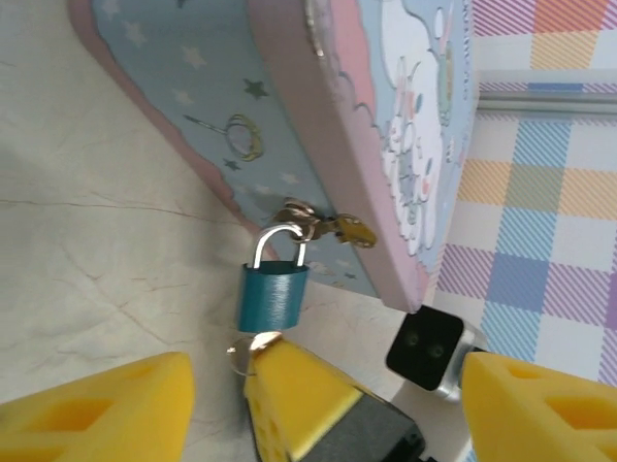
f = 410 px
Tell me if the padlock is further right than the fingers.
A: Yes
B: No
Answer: B
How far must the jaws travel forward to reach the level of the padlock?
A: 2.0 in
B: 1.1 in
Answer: A
